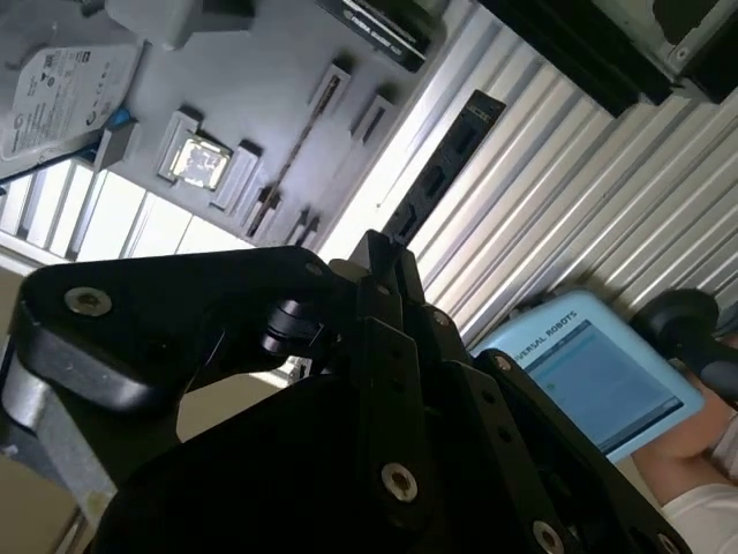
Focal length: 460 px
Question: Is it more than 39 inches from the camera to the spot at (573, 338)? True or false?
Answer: false

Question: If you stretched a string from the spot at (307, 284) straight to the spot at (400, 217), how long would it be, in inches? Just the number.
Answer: 2.3

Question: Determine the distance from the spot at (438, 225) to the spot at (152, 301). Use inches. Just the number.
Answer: 12.7

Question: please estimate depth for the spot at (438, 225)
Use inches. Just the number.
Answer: 15.1

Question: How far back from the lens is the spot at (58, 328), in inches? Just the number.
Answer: 2.5

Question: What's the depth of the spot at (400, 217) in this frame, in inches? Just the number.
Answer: 6.0

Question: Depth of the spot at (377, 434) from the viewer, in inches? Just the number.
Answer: 2.7

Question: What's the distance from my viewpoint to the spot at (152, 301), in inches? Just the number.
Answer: 3.1

